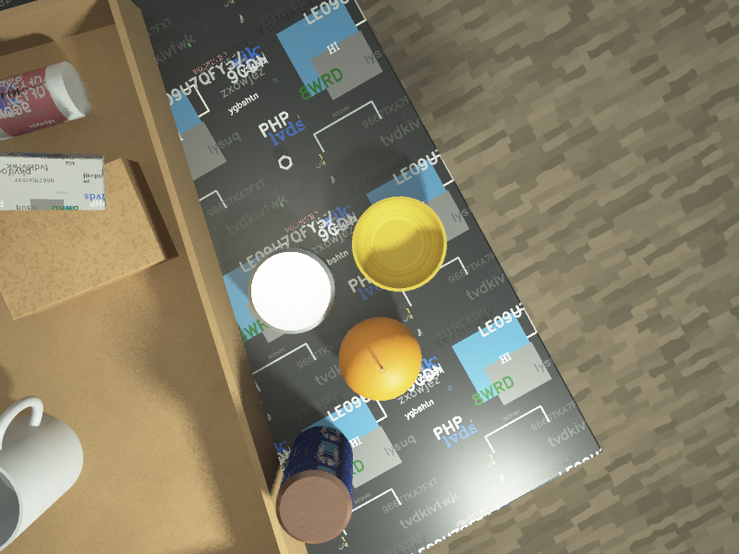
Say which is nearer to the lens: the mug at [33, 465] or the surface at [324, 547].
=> The mug at [33, 465]
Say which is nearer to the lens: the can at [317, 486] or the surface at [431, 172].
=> The can at [317, 486]
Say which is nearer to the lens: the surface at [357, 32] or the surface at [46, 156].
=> The surface at [46, 156]
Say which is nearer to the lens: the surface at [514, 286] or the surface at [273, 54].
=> The surface at [273, 54]
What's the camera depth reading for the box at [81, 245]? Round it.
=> Around 56 cm
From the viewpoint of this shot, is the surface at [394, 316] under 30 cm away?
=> No
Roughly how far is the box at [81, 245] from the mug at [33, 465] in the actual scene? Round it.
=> Around 20 cm
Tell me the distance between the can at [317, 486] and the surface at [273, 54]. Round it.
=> Around 41 cm
